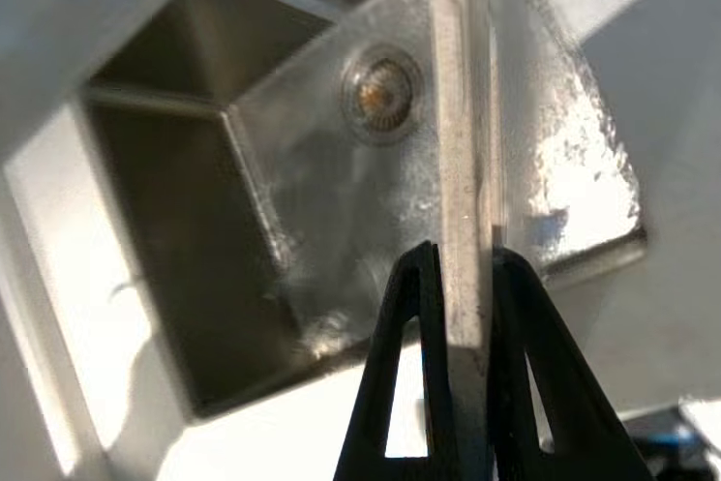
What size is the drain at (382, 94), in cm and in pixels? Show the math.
Physical size ≈ 11.1 cm
Opposite edges: (382, 45), (382, 143)
Apparent size = 143 - 45 = 98 px
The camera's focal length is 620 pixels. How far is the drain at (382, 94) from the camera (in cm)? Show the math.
Depth = focal length × physical size / apparent size = 620 × 11.1 / 98 = 70.2 cm
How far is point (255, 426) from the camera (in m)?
0.601
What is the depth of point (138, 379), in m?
0.684
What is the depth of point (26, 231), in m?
0.749
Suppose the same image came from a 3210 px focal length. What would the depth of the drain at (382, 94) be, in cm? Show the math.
Depth = focal length × physical size / apparent size = 3210 × 11.1 / 98 = 363.6 cm
